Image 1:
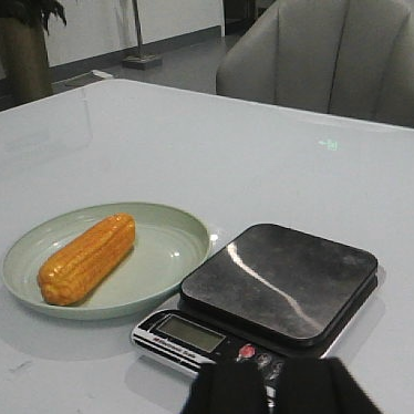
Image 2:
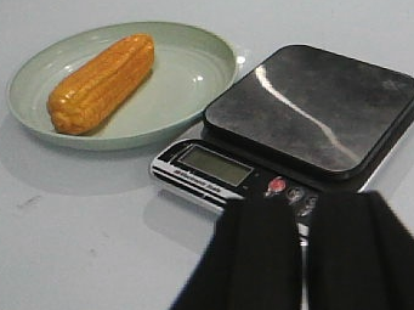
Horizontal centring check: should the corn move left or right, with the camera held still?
right
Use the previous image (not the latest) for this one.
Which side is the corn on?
left
